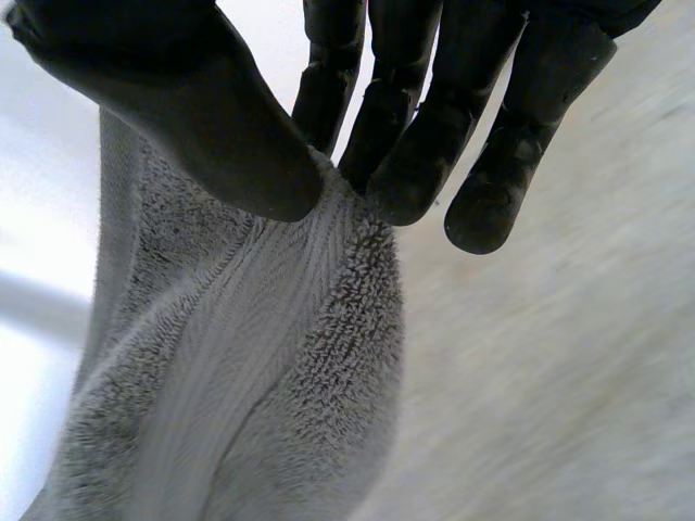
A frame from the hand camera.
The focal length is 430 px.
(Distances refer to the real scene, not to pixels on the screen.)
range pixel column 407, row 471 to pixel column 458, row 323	22.9 cm
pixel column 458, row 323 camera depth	67.2 cm
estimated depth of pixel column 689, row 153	57.7 cm
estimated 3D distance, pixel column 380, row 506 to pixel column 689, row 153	64.8 cm
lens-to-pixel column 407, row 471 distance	60.3 cm
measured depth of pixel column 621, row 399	48.8 cm
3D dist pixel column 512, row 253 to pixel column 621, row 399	25.8 cm
